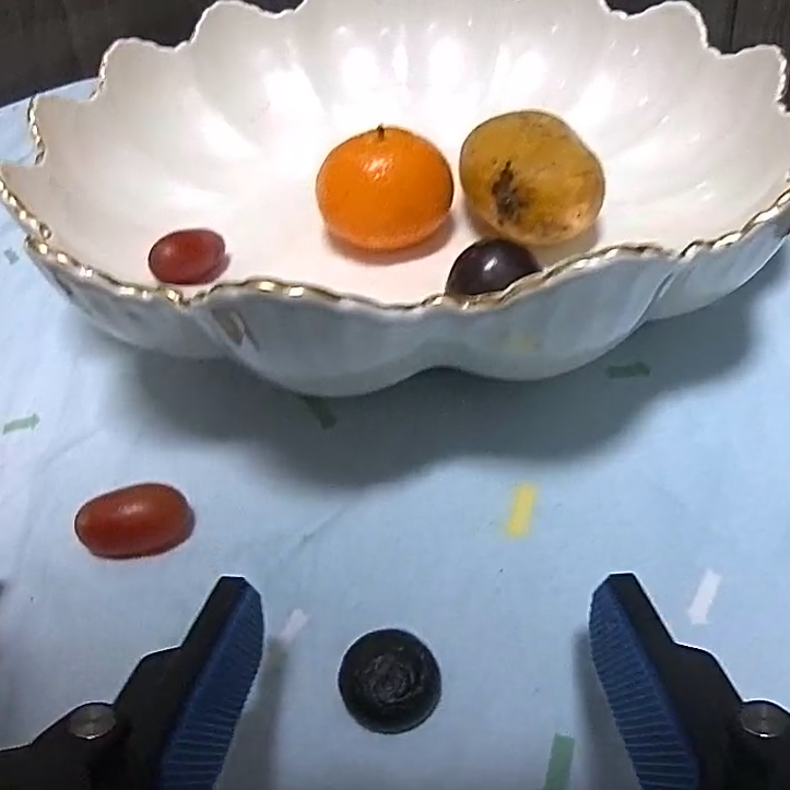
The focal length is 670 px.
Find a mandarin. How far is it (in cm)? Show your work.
Location: (382, 189)
Edges: (321, 213), (450, 170)
Apparent size = sqrt((450 - 321)^2 + (213 - 170)^2) = 136 px
Physical size ≈ 4.5 cm
Depth = focal length * physical size / apparent size = 670 * 4.5 / 136 = 22.2 cm
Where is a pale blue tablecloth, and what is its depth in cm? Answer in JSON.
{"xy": [690, 467], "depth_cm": 16.7}
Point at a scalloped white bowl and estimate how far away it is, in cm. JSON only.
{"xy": [305, 337], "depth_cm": 12.7}
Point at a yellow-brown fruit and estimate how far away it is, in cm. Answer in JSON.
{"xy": [530, 177], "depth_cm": 19.7}
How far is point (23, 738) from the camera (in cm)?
12.4
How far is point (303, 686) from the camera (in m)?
0.135
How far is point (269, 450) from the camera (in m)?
0.181
